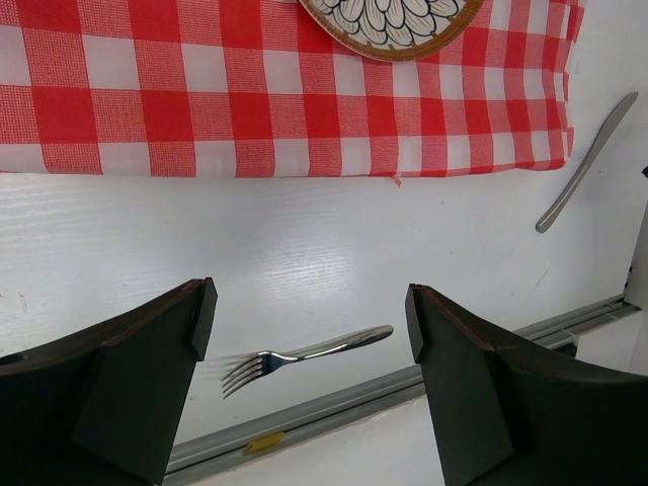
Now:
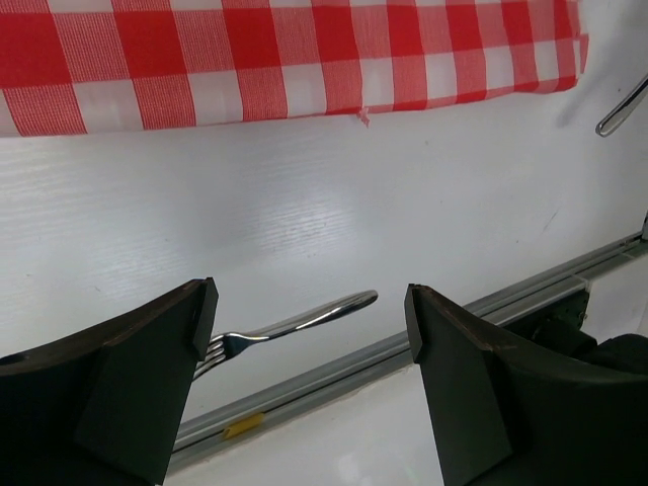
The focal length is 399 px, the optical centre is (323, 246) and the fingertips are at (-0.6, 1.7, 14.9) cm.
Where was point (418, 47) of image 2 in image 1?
[442, 129]
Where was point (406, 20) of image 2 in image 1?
[434, 109]
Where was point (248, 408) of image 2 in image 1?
[271, 426]
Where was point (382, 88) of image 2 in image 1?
[412, 158]
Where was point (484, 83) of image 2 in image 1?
[491, 160]
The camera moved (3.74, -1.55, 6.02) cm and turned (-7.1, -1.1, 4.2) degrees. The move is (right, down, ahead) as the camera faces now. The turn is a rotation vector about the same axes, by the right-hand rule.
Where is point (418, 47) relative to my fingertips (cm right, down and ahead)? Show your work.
In image 1: (442, 129)
Lens distortion: small
Corrected for the turn = (442, 129) rotated by (7.1, 1.1, -4.2) degrees = (445, 63)
Disparity in x = 445 - 418 = 27 px
Pixels from centre = 445 - 323 = 122 px
Depth = (focal length * move right - pixels from centre * move ahead) / disparity = (399 * 3.74 - 122 * 6.02) / 27 = (1492.26 - 734.44) / 27 = 757.82 / 27 = 28.1 cm
Right of the camera ~ 6.7 cm
Down from the camera ~ -14.3 cm
Offset = (right, down, depth) - fingertips = (6.7, -14.3, 28.1) - (-0.6, 1.7, 14.9) = (7.3, -16.0, 13.2) cm
Would the fingertips close on that exact spot? no
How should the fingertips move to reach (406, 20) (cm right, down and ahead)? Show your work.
In image 1: (434, 109)
Lens distortion: small
Corrected for the turn = (434, 109) rotated by (7.1, 1.1, -4.2) degrees = (436, 41)
Disparity in x = 436 - 406 = 30 px
Pixels from centre = 436 - 323 = 113 px
Depth = (focal length * move right - pixels from centre * move ahead) / disparity = (399 * 3.74 - 113 * 6.02) / 30 = (1492.26 - 680.26) / 30 = 812 / 30 = 27.1 cm
Right of the camera ~ 5.7 cm
Down from the camera ~ -15.6 cm
Offset = (right, down, depth) - fingertips = (5.7, -15.6, 27.1) - (-0.6, 1.7, 14.9) = (6.3, -17.3, 12.2) cm
Would the fingertips close on that exact spot? no
